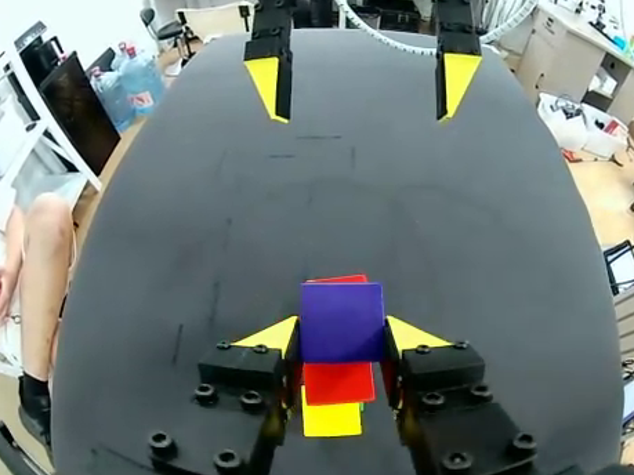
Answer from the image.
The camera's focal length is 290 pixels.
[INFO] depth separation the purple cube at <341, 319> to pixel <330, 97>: 29 centimeters
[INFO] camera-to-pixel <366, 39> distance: 49 centimeters
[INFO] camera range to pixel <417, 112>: 37 centimeters
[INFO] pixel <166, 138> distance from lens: 37 centimeters
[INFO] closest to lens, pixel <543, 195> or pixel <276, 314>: Pixel <276, 314>
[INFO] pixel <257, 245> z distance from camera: 29 centimeters
